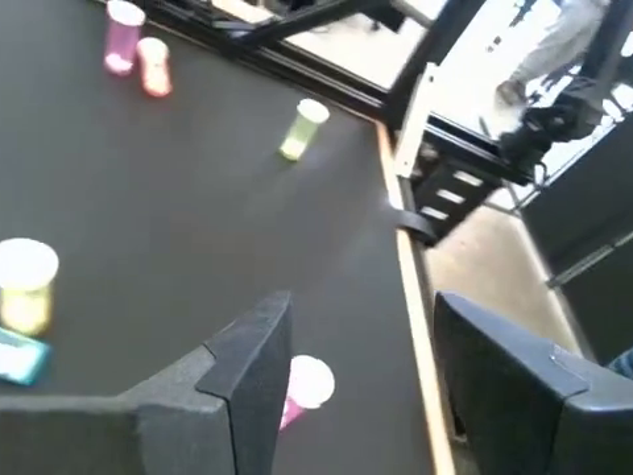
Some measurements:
Camera distance of point [194, 23]?
(a) 0.167 m (b) 0.513 m (c) 0.353 m (d) 0.243 m
b
How far from the camera would you say point [359, 412] is?
(a) 0.306 m (b) 0.088 m (c) 0.164 m
a
Could you work out the distance between point [359, 412] and point [228, 284]?
(a) 0.134 m (b) 0.630 m (c) 0.291 m
a
I need to know which of point [557, 252] and point [139, 236] is farther from the camera.
(a) point [557, 252] (b) point [139, 236]
a
If I'm looking through this camera, how far away is point [228, 284]?
(a) 0.583 m (b) 0.325 m (c) 0.181 m (d) 1.046 m
b
Which has the larger distance to the camera, point [482, 242] or point [239, 65]?
(a) point [239, 65] (b) point [482, 242]
b
